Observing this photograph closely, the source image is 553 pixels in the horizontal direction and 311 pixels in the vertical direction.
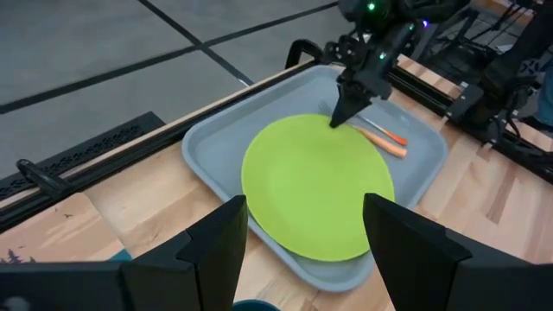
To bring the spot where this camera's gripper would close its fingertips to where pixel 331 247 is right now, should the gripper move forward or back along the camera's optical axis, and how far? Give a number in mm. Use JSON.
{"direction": "forward", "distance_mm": 305}

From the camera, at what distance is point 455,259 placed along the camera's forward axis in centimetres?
5.9

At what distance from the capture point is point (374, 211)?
0.095m

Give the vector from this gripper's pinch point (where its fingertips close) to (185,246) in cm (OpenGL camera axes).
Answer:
(-3.2, -0.2, 4.4)

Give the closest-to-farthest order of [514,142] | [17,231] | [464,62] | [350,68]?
[17,231] < [350,68] < [514,142] < [464,62]

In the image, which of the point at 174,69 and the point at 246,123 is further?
the point at 174,69

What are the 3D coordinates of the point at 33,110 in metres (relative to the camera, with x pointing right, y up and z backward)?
(-1.344, 0.261, -1.512)

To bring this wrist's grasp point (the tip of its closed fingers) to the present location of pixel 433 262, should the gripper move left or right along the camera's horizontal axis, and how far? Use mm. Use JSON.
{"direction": "right", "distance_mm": 26}

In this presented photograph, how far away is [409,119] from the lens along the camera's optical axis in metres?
0.639

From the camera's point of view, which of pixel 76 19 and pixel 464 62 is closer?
pixel 76 19

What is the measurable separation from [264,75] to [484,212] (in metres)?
1.810

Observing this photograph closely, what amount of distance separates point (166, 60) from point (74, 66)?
0.565 m

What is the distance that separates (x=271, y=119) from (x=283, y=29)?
2357 mm

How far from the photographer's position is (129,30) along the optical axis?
2159mm

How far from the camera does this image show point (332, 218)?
45.0 centimetres

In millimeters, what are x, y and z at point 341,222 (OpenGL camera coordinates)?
(101, -104, -449)

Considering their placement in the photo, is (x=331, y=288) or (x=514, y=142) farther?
(x=514, y=142)

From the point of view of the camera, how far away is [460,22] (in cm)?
273.7

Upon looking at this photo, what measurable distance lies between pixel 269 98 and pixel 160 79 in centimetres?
154.8

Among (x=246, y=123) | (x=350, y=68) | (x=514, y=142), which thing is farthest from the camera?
(x=514, y=142)

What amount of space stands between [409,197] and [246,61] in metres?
1.934

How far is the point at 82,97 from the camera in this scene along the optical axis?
5.375 ft

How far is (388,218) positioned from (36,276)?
8.2 cm

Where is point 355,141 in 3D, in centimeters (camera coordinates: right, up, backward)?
(14.4, 3.1, -52.6)

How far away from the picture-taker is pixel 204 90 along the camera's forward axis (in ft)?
6.143

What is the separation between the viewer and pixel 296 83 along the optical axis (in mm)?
642

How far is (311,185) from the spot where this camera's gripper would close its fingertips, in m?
0.378
